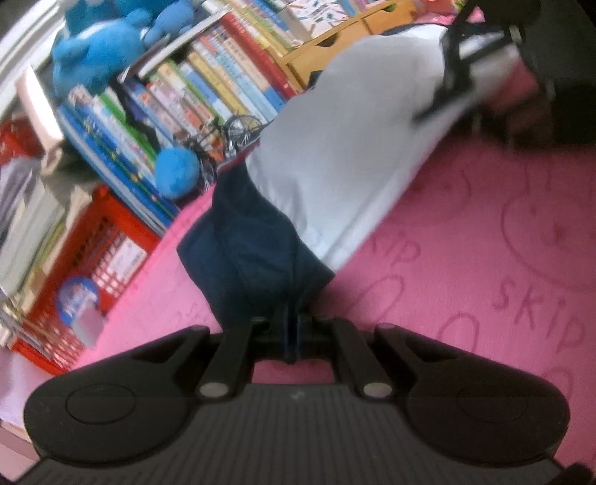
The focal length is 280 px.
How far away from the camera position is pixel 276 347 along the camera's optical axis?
96 mm

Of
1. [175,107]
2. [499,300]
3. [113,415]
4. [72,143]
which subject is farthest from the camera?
[175,107]

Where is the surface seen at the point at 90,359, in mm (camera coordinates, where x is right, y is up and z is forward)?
(-311, -179, 301)

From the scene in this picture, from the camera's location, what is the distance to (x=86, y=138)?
0.31 metres

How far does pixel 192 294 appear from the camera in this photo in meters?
0.23

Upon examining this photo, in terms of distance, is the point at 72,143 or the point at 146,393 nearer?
the point at 146,393

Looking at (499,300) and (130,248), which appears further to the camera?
(130,248)

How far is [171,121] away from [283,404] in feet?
1.53

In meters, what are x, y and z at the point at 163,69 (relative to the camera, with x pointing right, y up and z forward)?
(-0.226, 0.288, 0.364)

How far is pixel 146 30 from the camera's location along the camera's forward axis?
0.33 meters

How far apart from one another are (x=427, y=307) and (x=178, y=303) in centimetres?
20.9

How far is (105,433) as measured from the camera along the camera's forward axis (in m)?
0.04

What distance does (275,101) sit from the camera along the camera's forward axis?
0.48 m

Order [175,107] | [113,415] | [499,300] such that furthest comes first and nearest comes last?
[175,107] → [499,300] → [113,415]

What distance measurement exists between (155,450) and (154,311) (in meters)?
0.25

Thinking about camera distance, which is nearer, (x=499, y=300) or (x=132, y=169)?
(x=499, y=300)

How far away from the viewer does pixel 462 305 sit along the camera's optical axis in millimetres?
93

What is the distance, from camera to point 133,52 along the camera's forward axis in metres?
0.33

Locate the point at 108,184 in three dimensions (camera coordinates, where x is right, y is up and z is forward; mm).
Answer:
(-288, 84, 346)

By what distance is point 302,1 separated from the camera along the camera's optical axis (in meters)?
0.39

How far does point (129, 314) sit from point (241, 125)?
349mm

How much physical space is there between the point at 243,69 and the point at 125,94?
215mm

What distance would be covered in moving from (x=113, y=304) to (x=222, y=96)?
1.352ft
